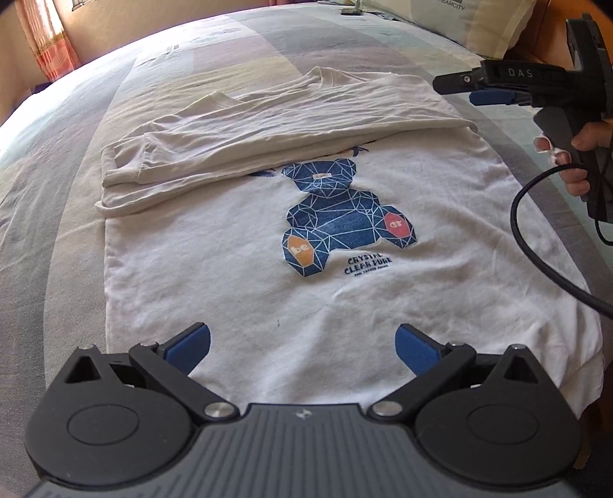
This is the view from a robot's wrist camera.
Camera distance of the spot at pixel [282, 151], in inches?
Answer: 10.4 in
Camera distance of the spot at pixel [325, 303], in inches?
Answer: 7.2 in
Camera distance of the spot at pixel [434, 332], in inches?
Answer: 6.6 in
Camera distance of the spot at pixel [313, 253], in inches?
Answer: 8.0 in
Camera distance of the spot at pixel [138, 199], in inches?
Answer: 8.8 in
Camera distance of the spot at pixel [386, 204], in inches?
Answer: 9.0 in
